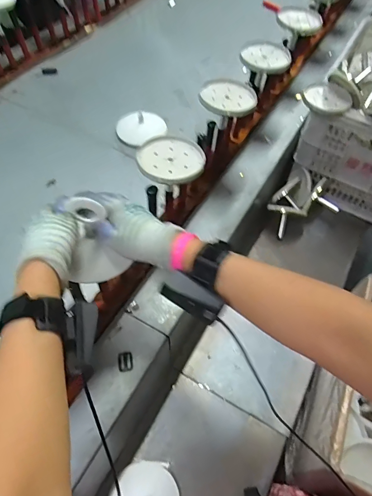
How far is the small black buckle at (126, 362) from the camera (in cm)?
58.6
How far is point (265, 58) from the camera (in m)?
0.79
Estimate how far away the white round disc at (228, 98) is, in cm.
69.4
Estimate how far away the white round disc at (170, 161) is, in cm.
59.2
